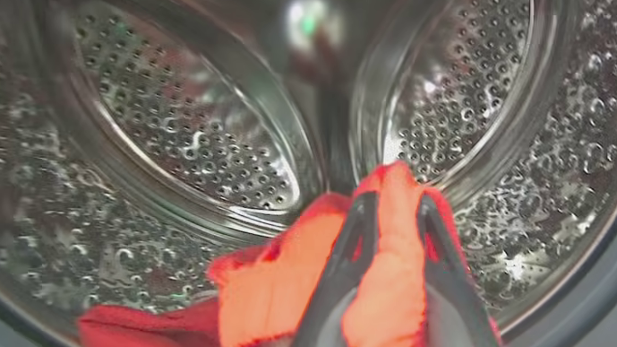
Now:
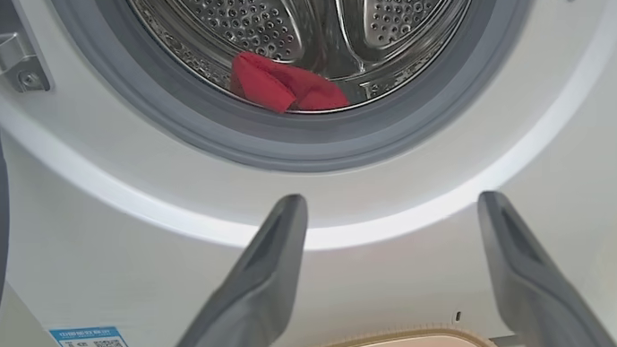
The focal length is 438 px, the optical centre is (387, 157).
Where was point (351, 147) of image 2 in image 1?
out of view
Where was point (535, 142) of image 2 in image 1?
out of view
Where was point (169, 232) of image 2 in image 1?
out of view
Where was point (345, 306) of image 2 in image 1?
out of view
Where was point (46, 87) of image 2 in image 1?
out of view
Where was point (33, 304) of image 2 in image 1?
out of view
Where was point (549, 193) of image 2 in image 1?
out of view
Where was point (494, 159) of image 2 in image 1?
out of view
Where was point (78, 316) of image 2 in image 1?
out of view
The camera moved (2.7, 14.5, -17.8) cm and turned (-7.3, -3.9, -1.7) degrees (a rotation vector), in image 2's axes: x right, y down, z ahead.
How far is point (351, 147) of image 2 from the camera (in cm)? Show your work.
Same point in image 1: out of view, so can't triangulate
Estimated depth ~ 34.3 cm
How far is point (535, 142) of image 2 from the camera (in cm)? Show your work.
Same point in image 1: out of view, so can't triangulate
Estimated depth ~ 35.3 cm
